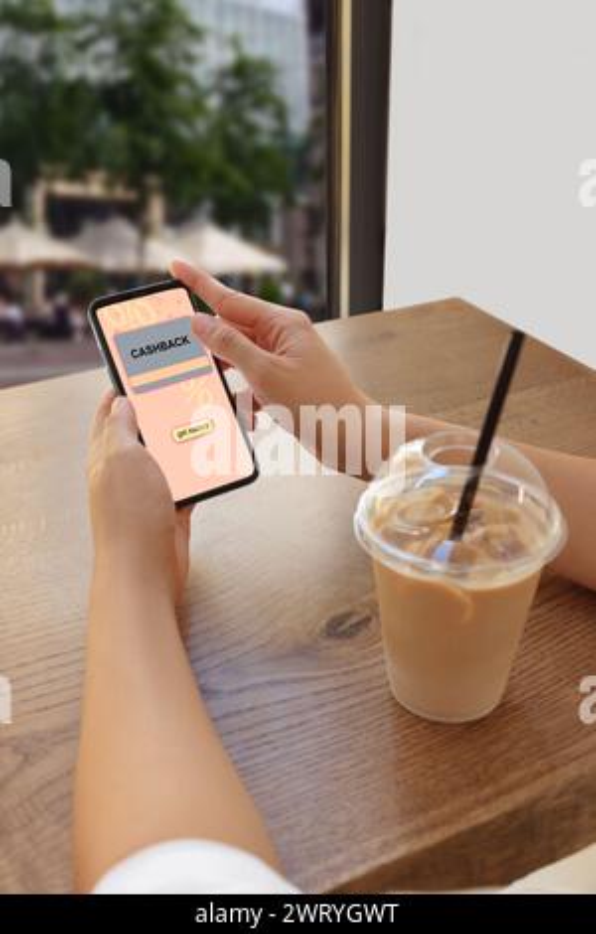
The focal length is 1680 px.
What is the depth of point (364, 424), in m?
1.019
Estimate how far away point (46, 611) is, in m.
0.912
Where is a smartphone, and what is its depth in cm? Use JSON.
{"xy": [173, 390], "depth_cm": 98.5}
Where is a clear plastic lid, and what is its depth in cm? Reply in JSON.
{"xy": [434, 503], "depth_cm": 82.9}
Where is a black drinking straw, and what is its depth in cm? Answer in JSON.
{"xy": [487, 434], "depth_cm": 79.9}
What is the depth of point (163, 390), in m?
0.983
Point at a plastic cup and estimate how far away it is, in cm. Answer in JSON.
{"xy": [459, 585], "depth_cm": 78.9}
